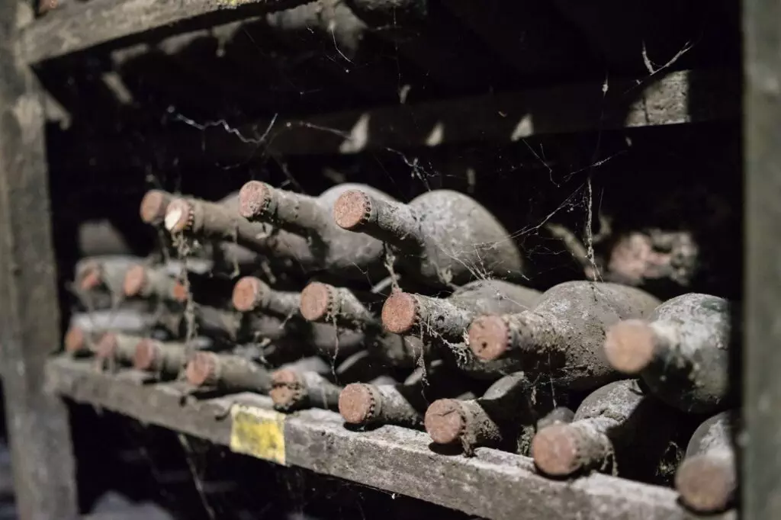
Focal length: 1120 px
Prompt: Depth to the dusty wine bottle at 562,332, please. Give it in centimetres. Use a full sentence.
Response: The distance between the lens and the dusty wine bottle at 562,332 is 68.4 centimeters.

Prompt: Q: distance between the bottle neck at 380,219 and the yellow label at 258,432, in centimetres? Use a full sentence.
Response: The actual distance between the bottle neck at 380,219 and the yellow label at 258,432 is close to 20.8 centimeters.

Prompt: What's the depth of the bottle neck at 380,219 in this frame, in centimetres? Use a full sentence.
Response: In this image, the depth of the bottle neck at 380,219 is roughly 71.6 centimeters.

Prompt: From where the camera stands, is the rusty bottle cap at 707,483 or the yellow label closer? Use a full sentence.
Response: When the rusty bottle cap at 707,483 and the yellow label are compared by distance to the camera, the closer is the rusty bottle cap.

